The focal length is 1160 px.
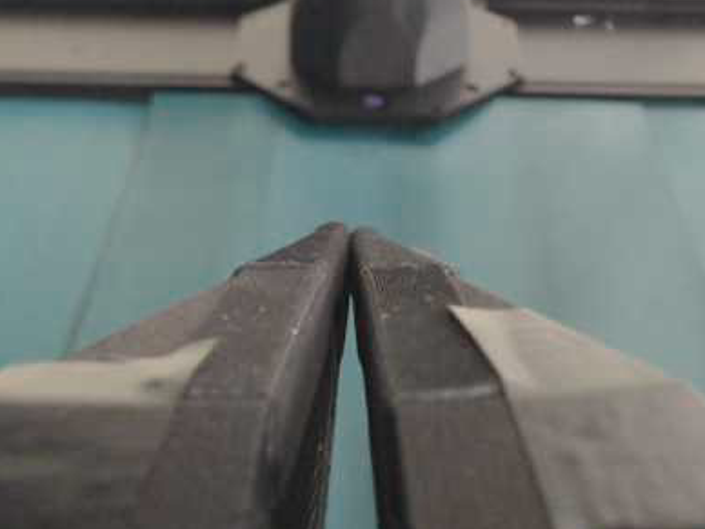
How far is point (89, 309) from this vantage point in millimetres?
585

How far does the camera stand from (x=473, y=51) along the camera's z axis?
81.1 cm

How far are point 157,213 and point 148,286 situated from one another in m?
0.070

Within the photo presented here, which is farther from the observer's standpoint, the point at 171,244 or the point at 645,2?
the point at 645,2

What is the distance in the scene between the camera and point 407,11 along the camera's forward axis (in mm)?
726

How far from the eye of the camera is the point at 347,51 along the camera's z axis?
742 millimetres

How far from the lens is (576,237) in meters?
0.642

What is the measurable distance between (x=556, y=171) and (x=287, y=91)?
0.606 ft

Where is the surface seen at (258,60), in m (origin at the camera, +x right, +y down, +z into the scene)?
(-0.065, -0.140, 0.792)

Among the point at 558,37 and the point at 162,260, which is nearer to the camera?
the point at 162,260

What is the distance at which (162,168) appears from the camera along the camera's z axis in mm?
700

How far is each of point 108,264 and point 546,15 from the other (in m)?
0.444

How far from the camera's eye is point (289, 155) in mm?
714

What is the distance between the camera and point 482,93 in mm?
761

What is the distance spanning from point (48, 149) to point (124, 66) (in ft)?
0.383

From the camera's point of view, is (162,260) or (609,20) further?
(609,20)

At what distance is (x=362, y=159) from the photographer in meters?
0.710

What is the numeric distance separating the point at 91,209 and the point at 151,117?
11.1cm

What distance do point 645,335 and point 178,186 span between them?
0.284 metres

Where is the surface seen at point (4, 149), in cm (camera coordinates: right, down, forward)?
(-21.7, -7.1, 72.3)

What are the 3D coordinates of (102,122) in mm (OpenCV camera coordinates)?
(-162, -92, 751)
